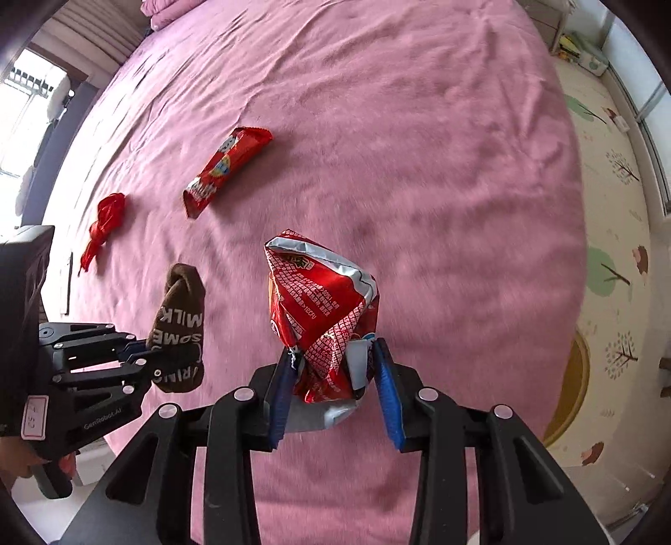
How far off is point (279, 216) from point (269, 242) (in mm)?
97

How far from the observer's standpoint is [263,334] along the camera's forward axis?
19.8 cm

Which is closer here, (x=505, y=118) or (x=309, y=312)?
(x=309, y=312)

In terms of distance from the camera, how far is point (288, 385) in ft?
0.303

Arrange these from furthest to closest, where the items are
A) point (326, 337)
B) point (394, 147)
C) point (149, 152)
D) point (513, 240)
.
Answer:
1. point (149, 152)
2. point (394, 147)
3. point (513, 240)
4. point (326, 337)

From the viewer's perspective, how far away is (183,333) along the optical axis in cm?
15.2

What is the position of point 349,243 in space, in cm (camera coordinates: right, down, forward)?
(1.2, -2.8, 18.9)

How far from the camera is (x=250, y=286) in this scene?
0.207 metres

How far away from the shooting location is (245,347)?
0.200 metres

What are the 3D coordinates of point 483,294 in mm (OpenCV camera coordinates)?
(107, 9, 161)

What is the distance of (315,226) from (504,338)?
0.167 meters

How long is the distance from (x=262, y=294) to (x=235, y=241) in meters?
0.057

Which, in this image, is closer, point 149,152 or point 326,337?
point 326,337

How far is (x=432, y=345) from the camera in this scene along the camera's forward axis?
0.544 ft

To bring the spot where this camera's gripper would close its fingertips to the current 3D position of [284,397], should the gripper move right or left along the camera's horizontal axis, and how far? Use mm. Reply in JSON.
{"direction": "left", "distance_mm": 19}

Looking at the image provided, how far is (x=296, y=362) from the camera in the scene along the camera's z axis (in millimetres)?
105

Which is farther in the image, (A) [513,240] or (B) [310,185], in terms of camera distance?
(B) [310,185]

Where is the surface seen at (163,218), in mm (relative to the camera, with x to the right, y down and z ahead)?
(-207, -77, 257)

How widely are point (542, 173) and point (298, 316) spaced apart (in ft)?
0.754

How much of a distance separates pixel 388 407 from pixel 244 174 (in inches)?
9.14

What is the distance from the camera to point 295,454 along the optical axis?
0.582 feet

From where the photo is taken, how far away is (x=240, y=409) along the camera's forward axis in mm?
69

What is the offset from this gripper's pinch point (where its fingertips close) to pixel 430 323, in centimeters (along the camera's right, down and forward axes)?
(6.6, -0.8, 3.9)

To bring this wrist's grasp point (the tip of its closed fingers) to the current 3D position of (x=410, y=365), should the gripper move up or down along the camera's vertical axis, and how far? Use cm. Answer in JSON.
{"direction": "down", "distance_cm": 2.2}

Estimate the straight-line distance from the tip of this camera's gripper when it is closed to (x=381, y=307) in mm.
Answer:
61

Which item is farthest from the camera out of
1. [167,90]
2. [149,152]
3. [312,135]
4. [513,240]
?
[167,90]
